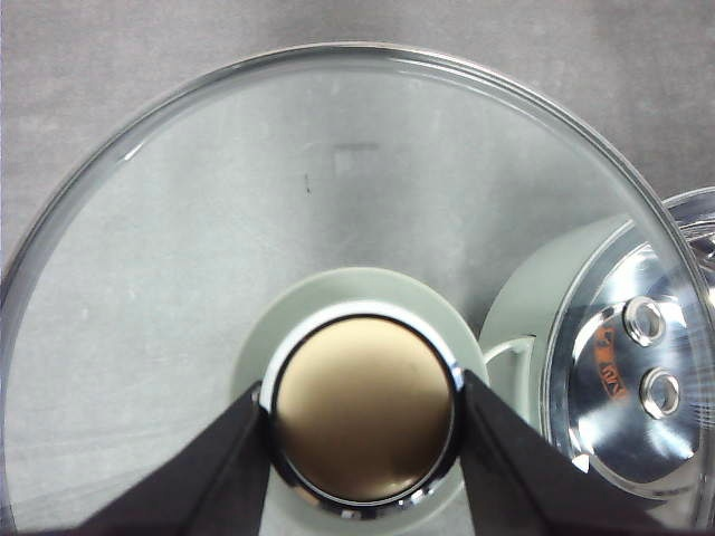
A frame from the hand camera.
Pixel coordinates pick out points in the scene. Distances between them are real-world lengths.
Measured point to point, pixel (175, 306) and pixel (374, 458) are 32 cm apart.
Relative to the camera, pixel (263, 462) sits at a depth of 10 cm.
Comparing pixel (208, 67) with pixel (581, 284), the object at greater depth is pixel (208, 67).
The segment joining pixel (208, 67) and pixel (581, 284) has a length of 34 cm.
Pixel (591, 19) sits 44 cm from the camera.
